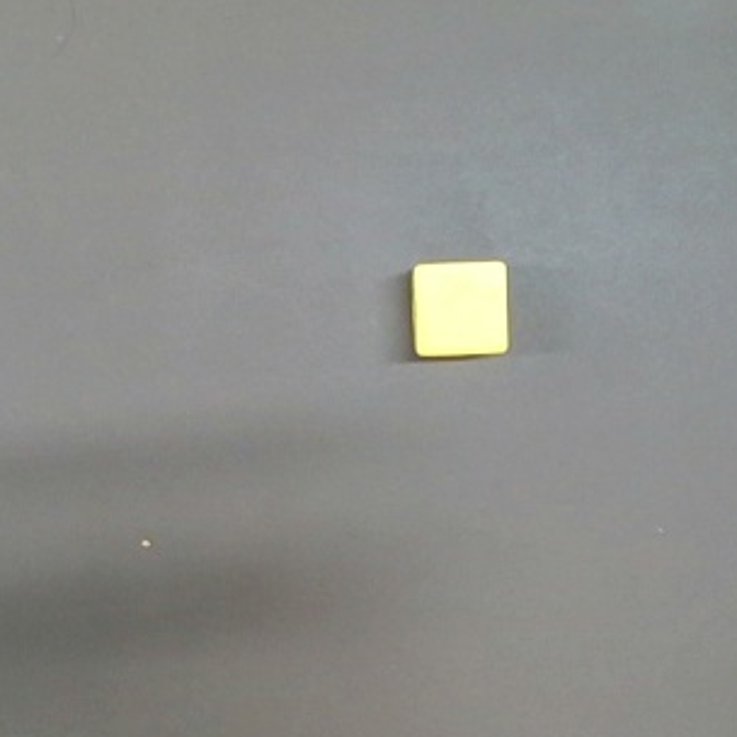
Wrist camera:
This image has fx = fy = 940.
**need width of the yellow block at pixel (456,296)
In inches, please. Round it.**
about 2in

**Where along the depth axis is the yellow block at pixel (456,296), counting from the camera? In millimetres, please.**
about 503mm

